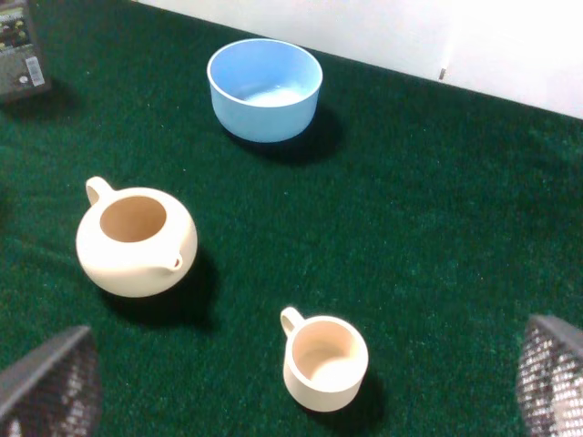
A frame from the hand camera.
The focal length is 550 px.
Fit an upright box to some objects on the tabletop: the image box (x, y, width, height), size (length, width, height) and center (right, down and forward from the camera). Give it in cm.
1. cream teapot: [76, 177, 122, 121]; [9.0, 8.4, 6.0]; [-11.7, 2.0, 43.5] cm
2. beige cup: [281, 307, 87, 105]; [6.5, 5.7, 4.1]; [2.1, 10.1, 39.0] cm

